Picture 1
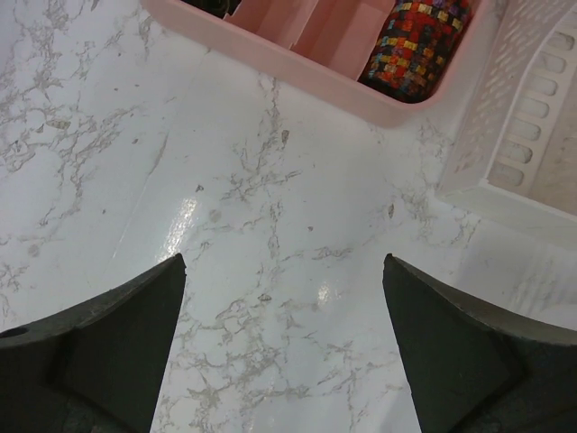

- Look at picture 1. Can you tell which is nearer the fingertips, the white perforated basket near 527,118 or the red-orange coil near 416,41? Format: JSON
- {"answer": "red-orange coil"}
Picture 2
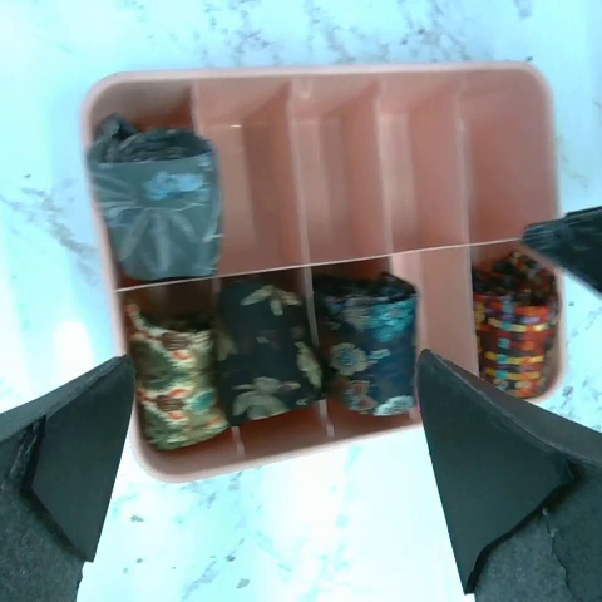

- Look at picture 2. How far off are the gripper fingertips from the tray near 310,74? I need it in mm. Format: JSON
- {"answer_mm": 208}
